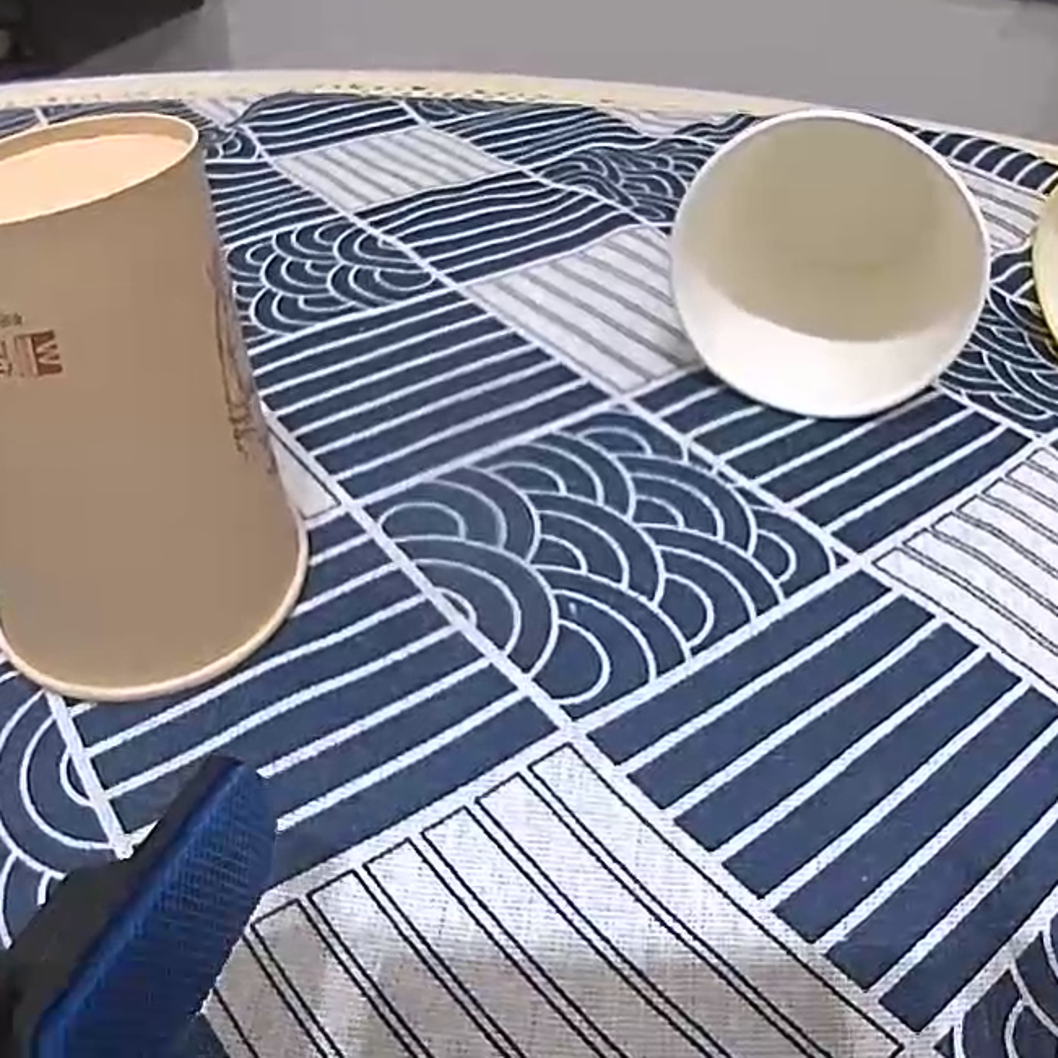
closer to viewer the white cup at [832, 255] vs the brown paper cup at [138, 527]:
the brown paper cup
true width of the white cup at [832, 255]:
8 centimeters
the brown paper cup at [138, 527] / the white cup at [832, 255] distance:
17 centimeters
